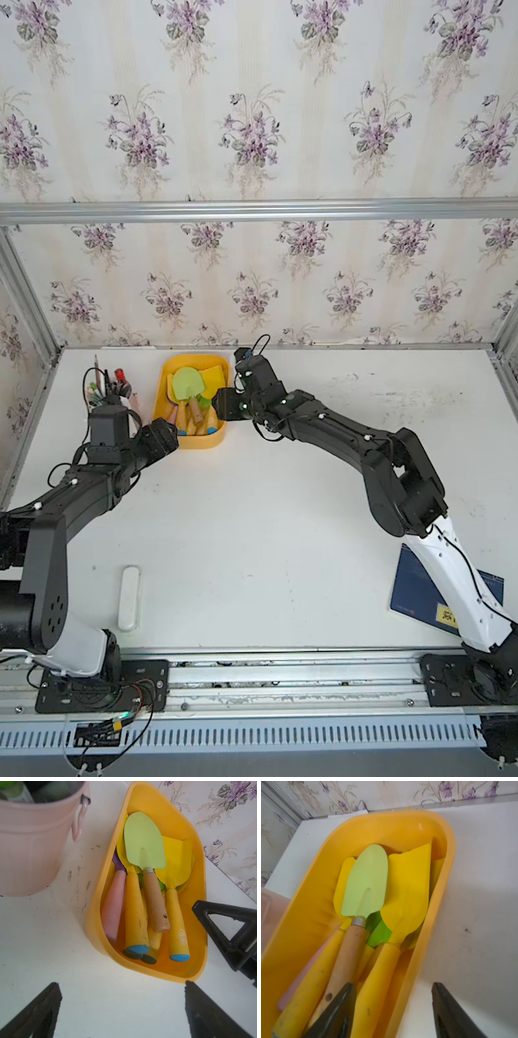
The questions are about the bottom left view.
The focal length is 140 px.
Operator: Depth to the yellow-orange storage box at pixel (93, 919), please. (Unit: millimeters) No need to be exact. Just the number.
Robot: 121
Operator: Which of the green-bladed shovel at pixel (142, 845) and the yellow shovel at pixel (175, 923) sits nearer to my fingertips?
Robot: yellow shovel
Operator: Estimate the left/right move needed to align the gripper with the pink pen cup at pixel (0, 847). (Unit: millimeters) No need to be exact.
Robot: left 72
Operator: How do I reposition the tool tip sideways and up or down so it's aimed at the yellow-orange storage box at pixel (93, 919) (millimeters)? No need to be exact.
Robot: left 27 and up 25
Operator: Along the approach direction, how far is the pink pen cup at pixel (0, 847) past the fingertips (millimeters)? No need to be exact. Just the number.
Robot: 26
